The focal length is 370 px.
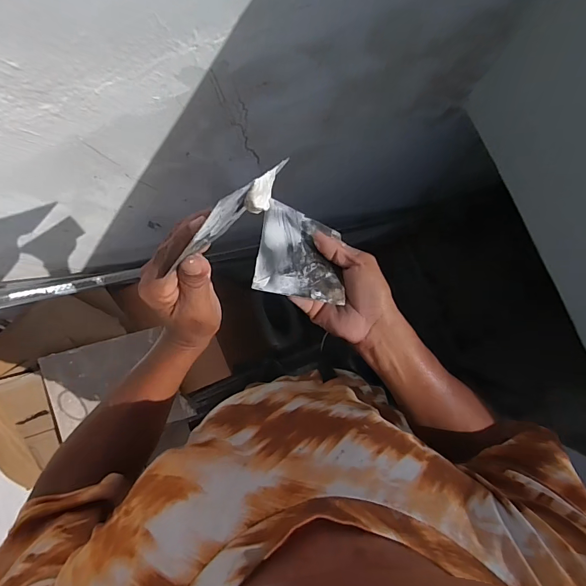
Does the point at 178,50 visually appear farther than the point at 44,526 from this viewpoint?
Yes

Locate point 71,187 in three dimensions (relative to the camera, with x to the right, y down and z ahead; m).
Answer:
(-0.492, -0.232, 0.843)

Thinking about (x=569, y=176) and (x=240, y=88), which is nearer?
(x=240, y=88)

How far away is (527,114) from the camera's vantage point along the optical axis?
1.190 meters

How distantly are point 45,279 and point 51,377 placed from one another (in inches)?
14.08

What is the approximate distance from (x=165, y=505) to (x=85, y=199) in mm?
872

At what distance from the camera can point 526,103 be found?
3.860 ft

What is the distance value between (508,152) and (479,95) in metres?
0.226

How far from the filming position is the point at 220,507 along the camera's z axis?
0.240 meters

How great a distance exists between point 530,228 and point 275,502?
1507 mm

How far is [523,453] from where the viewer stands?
36.7cm

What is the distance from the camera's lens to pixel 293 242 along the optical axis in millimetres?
395

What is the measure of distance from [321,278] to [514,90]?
1.234 metres

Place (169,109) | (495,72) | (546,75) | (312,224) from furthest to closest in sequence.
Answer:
(495,72), (546,75), (169,109), (312,224)

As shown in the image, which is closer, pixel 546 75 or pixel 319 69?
pixel 319 69

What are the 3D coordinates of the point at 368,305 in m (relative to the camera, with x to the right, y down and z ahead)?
(0.076, 0.014, 0.370)

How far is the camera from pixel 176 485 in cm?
26.8

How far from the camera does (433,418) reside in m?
0.406

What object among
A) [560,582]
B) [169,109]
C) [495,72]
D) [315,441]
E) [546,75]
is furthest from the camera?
[495,72]

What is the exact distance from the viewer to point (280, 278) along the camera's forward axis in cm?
34.9

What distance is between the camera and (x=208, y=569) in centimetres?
19.9

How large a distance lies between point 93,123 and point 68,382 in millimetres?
1022

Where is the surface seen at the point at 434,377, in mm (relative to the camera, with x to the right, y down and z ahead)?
(154, 94, 402)
